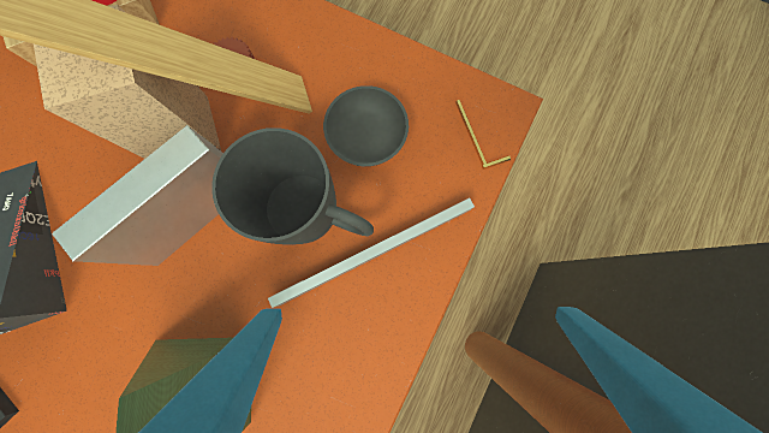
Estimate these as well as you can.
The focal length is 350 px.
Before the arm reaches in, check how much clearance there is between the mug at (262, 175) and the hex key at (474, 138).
14.0 cm.
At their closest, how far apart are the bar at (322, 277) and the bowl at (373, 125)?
6.9 cm.
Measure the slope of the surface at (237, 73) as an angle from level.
53°.
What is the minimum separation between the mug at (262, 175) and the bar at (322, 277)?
1.5 cm.
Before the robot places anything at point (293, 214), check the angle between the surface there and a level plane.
0°.
